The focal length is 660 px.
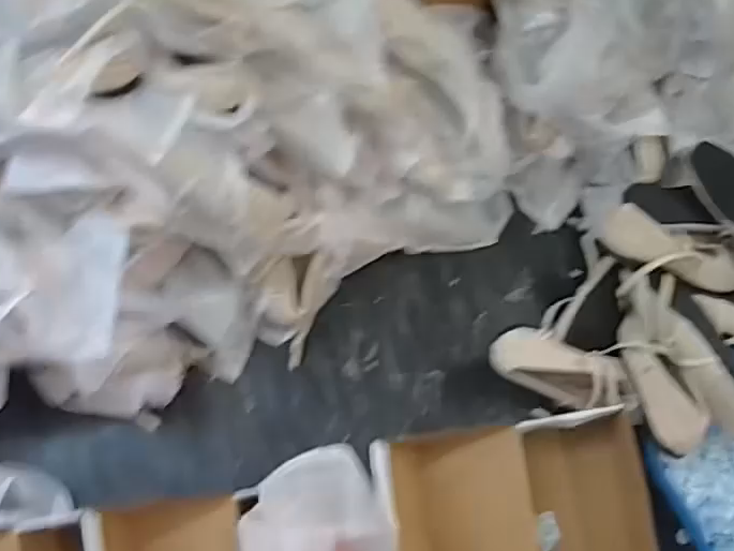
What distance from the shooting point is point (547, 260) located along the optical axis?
2.689ft

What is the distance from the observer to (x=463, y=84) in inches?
28.93

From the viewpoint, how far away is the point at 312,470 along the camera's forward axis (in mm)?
557

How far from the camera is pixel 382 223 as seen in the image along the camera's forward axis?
795mm

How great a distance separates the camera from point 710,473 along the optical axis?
2.154ft

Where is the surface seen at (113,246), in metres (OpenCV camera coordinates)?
(-0.254, -0.032, 0.626)

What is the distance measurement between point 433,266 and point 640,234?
0.848 feet

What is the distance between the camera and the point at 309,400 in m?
0.748

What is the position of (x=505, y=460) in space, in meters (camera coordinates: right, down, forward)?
(0.142, 0.186, 0.641)

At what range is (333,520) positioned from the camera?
1.828 ft

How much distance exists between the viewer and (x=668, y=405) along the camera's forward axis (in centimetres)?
61.6

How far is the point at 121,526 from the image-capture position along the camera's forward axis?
64.5 cm

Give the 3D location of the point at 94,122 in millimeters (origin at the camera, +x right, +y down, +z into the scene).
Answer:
(-246, -143, 554)
